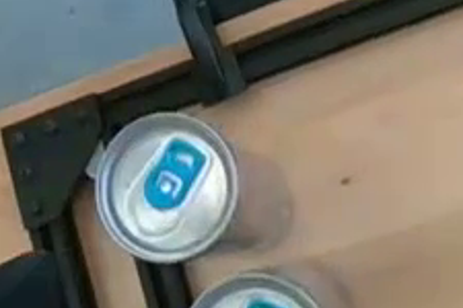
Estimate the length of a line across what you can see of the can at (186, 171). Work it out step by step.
True span: about 5.0 cm
Edges: (176, 114), (202, 253)
Span in the image = sqrt((202 - 176)^2 + (253 - 114)^2) = 141 px
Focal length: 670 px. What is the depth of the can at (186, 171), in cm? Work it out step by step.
Distance = focal length * true span / span in the image = 670 * 5.0 / 141 = 23.8 cm
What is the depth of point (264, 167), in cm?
36.5
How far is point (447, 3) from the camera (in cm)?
34.0
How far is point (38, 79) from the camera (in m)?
1.364
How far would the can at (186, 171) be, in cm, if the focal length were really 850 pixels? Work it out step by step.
Distance = focal length * true span / span in the image = 850 * 5.0 / 141 = 30.1 cm
